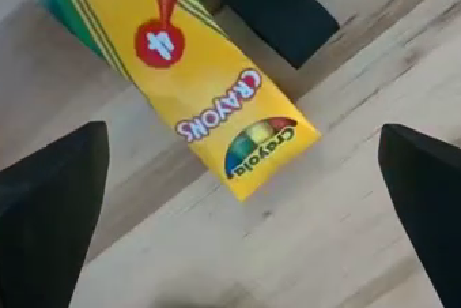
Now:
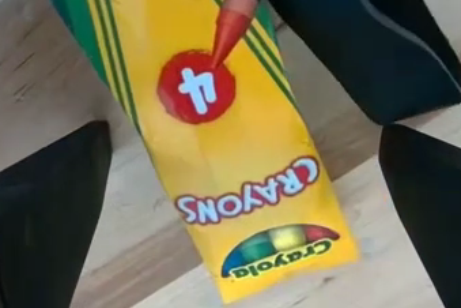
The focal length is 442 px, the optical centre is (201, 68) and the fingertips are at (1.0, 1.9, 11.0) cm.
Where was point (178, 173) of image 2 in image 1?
[169, 107]
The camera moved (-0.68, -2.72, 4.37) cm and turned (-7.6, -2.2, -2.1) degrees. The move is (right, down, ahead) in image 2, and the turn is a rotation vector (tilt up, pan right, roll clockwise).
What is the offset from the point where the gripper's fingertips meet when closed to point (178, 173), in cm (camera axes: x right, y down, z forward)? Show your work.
Match in image 1: (169, 107)
Lens distortion: small
With the camera's turn undone = (169, 107) rotated by (7.6, 2.2, 2.1) degrees = (186, 47)
Parallax in y = 47 - 173 = -126 px
Pixels from centre = 47 - 68 = -21 px
Depth = (focal length * move down - pixels from centre * move ahead) / parallax = (442 * (-2.72) - (-21) * 4.37) / (-126) = (-1202.24 - (-91.77)) / (-126) = -1110.47 / (-126) = 8.8 cm
Right of the camera = (x - centre x) * depth / focal length = (178 - 201) * 8.8 / 442 = -0.5 cm
Down from the camera = (y - centre y) * depth / focal length = (173 - 68) * 8.8 / 442 = 2.1 cm
From the fingertips = (right, down, depth) - fingertips = (-0.5, 2.1, 8.8) - (1.0, 1.9, 11.0) = (-1.5, 0.2, -2.2) cm
Between the fingers? yes
